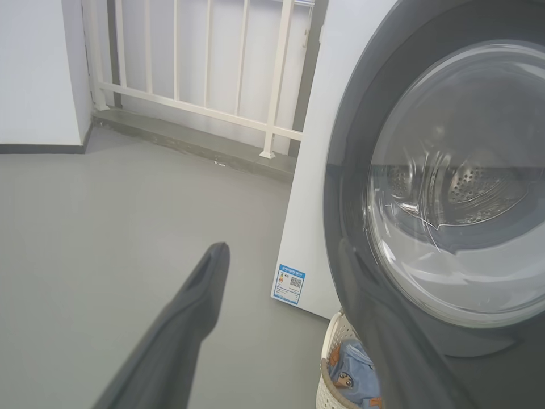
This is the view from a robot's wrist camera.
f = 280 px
From this vantage point, how far off is the white railing at x=202, y=68?
A. 133.5 cm B. 89.2 cm C. 59.6 cm D. 199.8 cm
A. 133.5 cm
Does pixel x=386, y=101 sit beyond the 30 cm mark from the camera?
A. Yes B. No
A. Yes
For this image, determine the depth of pixel x=15, y=99.
A. 198.0 cm B. 110.6 cm
B. 110.6 cm
